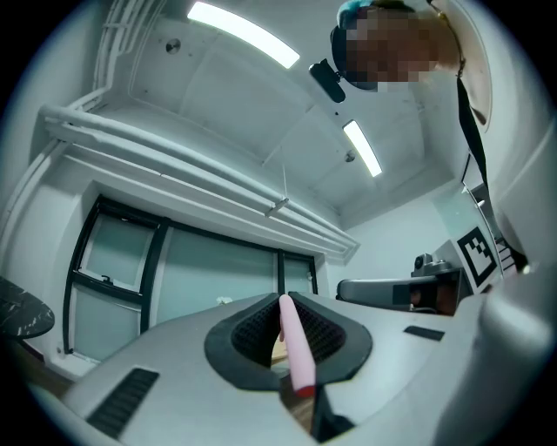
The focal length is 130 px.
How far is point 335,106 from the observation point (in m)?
1.47

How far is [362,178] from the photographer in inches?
103.55

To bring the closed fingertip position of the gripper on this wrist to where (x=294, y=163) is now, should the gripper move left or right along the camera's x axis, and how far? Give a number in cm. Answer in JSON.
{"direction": "right", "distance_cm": 27.6}

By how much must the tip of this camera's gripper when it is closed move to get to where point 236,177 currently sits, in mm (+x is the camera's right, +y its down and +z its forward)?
(-377, -451, 949)

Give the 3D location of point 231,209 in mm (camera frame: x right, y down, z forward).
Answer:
(-550, -164, 1462)

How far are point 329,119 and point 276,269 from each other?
237.8 centimetres

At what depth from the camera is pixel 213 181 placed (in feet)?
3.57

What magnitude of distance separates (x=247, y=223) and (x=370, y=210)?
287.7cm

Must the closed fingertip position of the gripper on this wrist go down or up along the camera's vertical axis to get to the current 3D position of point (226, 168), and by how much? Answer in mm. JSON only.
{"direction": "up", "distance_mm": 515}

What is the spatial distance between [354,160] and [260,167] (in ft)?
6.08

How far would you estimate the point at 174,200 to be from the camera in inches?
42.88

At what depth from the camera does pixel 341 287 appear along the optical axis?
0.13 meters

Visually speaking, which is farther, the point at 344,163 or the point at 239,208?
the point at 344,163

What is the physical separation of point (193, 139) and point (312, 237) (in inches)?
91.55

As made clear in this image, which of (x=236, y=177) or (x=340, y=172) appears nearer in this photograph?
(x=236, y=177)

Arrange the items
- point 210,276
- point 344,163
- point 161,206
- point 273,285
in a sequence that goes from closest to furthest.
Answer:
point 161,206
point 210,276
point 273,285
point 344,163

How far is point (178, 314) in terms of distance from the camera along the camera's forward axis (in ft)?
3.12

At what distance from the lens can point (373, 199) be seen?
9.191 feet

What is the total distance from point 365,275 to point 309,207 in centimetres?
190.5

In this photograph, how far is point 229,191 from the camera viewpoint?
1192mm

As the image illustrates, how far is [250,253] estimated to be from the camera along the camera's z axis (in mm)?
1806

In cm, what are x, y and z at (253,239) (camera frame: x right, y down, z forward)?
(-34.7, 22.0, 173.7)

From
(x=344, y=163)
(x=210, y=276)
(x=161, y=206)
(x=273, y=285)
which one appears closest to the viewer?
(x=161, y=206)

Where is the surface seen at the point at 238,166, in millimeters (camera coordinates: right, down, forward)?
(-574, -806, 1728)

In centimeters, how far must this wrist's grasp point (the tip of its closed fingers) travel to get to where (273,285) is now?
191.4

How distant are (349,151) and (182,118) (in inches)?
103.31

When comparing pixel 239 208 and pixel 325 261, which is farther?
pixel 325 261
